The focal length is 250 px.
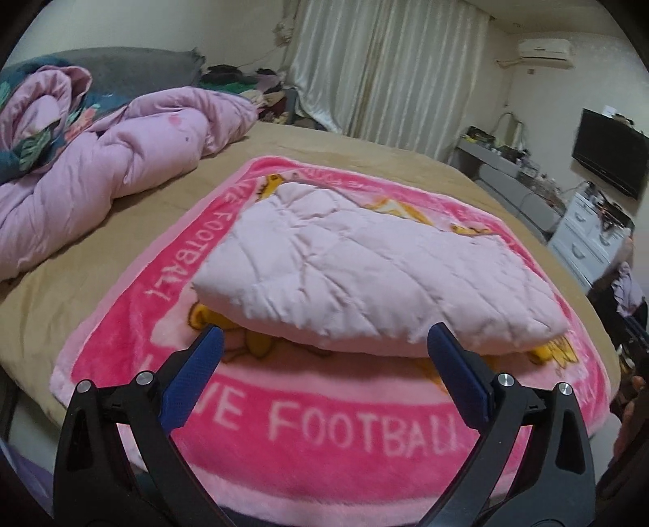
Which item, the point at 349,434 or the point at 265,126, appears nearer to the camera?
the point at 349,434

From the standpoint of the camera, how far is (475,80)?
2.029 meters

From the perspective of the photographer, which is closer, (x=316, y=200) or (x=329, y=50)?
(x=316, y=200)

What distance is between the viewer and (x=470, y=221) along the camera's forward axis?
2.518ft

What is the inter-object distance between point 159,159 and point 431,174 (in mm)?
1271

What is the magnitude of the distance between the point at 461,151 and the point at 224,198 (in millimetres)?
3083

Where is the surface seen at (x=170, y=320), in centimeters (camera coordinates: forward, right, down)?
(27.8, -20.2, 8.2)

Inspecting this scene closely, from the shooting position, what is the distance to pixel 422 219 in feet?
2.286

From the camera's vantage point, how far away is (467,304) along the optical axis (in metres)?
0.263

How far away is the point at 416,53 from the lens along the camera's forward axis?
1.954 meters

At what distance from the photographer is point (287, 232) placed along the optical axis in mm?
318

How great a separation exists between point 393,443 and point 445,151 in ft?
10.591

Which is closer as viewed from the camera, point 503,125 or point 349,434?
point 349,434

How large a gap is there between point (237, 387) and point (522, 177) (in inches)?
109.39

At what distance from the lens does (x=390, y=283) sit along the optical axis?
10.40 inches

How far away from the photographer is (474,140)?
7.868ft

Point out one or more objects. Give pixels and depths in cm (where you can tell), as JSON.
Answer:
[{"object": "crumpled pink duvet", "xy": [114, 162]}, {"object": "tan bed", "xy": [102, 260]}, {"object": "folded pink quilted garment", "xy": [365, 280], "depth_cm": 26.5}, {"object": "pink blanket", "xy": [325, 442], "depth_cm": 20.1}]

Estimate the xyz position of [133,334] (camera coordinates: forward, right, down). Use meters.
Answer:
(0.236, -0.239, 0.096)
